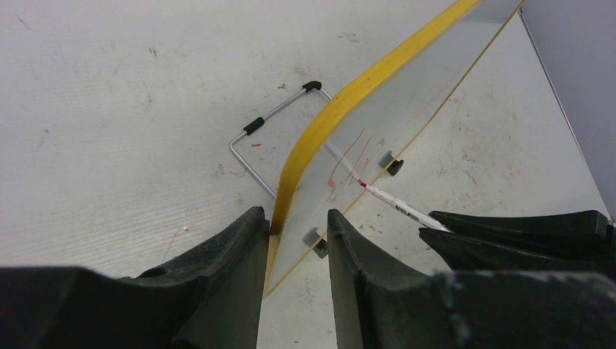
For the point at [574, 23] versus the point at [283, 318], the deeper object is the point at [574, 23].
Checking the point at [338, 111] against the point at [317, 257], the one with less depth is the point at [338, 111].
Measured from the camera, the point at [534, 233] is 24 cm away.
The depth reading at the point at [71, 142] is 30 cm.
